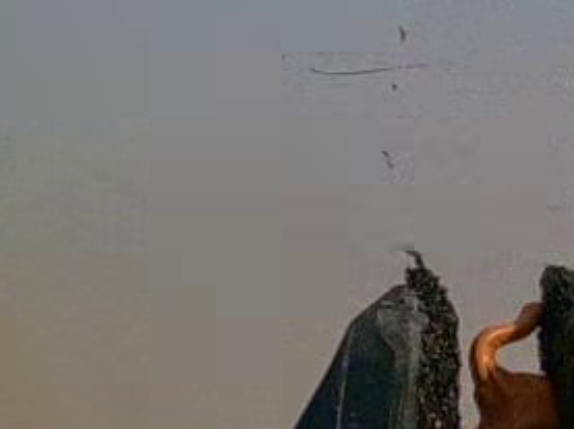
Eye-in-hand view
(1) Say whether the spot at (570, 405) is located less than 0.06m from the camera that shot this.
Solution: Nope
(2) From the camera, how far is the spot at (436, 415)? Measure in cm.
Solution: Somewhere near 8.2cm.
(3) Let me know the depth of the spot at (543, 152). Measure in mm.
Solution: 182mm from the camera.
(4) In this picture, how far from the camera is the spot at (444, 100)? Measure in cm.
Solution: Maybe 18.4cm.
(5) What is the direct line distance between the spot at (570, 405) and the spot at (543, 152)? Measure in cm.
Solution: 10.3cm or so.
